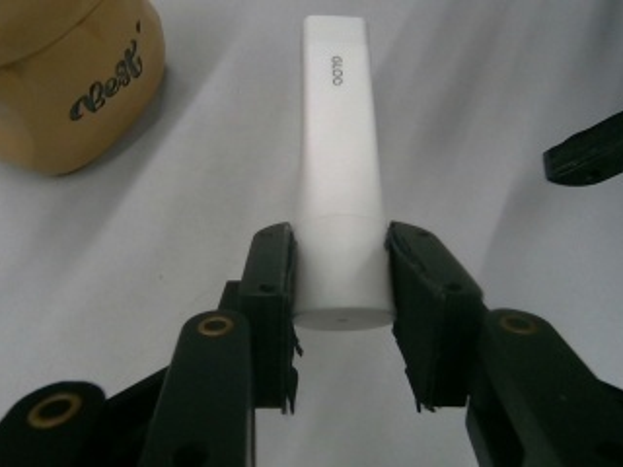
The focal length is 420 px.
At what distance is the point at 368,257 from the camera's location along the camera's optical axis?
0.269ft

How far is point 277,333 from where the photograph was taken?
0.223ft

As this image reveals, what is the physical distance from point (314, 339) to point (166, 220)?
0.074 metres

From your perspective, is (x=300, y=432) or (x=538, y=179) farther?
(x=538, y=179)

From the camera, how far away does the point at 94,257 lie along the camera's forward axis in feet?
0.516

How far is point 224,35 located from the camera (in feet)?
0.626

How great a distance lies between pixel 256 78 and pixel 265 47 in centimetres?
1.7

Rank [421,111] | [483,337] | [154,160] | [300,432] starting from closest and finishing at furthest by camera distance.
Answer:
[483,337] < [300,432] < [154,160] < [421,111]

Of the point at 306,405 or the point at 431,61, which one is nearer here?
the point at 306,405

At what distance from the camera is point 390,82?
0.195 metres

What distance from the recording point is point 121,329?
0.152 metres

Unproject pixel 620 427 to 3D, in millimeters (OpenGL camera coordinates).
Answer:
(36, -23, -51)

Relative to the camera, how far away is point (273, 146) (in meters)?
0.179

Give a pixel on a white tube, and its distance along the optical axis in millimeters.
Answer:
[339, 185], 88 millimeters

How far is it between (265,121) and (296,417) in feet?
0.391

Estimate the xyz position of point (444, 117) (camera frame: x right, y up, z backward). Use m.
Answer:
(0.060, 0.052, -0.193)

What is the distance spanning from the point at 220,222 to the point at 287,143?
4.5 cm

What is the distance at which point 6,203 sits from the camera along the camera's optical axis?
158 millimetres
